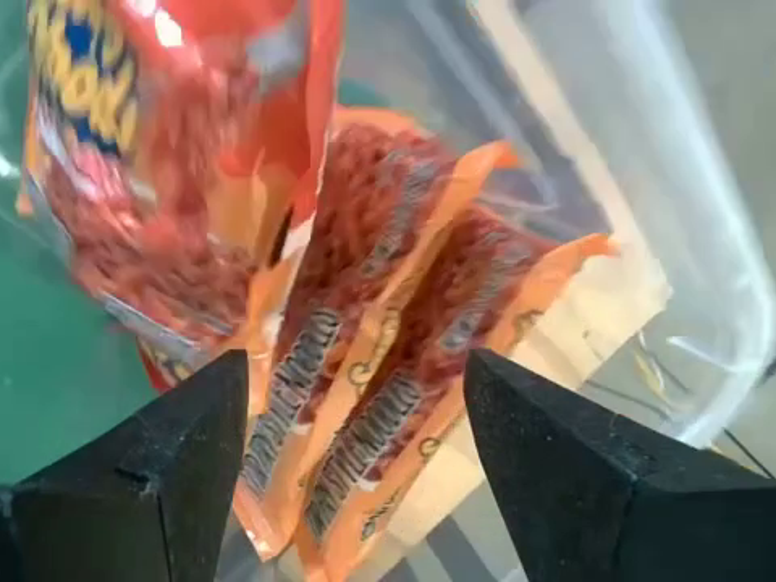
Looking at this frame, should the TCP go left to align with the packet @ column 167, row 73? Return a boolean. True
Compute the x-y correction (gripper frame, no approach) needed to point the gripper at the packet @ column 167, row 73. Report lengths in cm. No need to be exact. 5 centimetres to the left and 6 centimetres up
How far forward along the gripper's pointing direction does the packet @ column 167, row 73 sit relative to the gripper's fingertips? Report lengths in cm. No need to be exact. 4 centimetres
